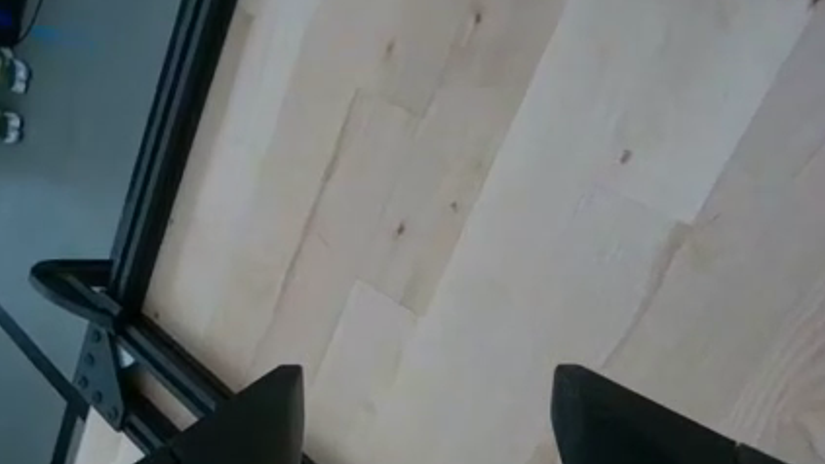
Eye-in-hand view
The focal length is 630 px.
In order to align with the black frame rail located at (x=94, y=289), should the arm translate left or right? Reply in plain English. Answer: Going by the photo, left.
How far is the black frame rail located at (x=94, y=289) beyond where the jaws currently end, along the gripper axis? Answer in inches. A rough figure will do. Reply in plain English. Answer: Approximately 13 inches.
